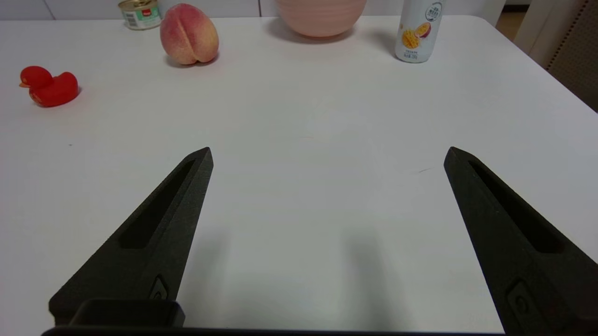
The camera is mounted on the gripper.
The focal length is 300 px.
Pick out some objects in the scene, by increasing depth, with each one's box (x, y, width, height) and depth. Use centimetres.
1. red rubber duck: [20, 66, 59, 41]; 34.7 cm
2. small tin can: [395, 0, 51, 63]; 38.4 cm
3. pink peach: [160, 3, 59, 61]; 39.1 cm

